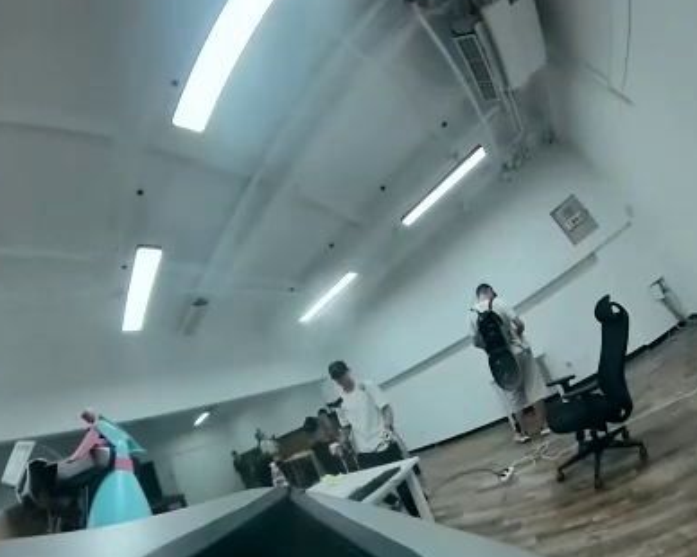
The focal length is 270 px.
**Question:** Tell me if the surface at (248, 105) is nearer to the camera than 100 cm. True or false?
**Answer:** False

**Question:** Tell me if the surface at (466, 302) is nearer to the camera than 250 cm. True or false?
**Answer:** False

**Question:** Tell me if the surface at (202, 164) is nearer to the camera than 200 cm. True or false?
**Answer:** False

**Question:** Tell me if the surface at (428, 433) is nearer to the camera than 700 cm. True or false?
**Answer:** True

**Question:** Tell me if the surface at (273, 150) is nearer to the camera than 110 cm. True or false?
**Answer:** False

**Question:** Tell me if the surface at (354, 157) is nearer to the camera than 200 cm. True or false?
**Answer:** False

